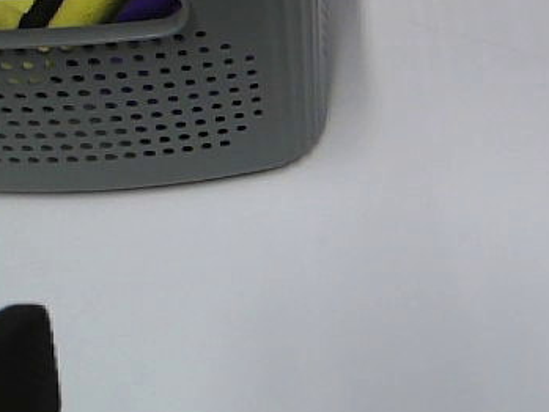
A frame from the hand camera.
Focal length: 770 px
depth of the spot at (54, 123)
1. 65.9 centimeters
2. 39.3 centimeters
2
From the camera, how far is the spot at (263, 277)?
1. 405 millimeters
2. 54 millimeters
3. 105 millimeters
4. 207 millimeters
1
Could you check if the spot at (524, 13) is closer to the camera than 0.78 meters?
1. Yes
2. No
1
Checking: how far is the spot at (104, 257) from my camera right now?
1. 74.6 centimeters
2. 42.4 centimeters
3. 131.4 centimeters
2
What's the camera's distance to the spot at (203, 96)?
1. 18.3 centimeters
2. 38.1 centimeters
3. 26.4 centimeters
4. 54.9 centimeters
2
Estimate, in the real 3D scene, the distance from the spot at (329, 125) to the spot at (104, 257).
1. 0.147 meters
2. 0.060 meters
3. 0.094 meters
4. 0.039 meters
1
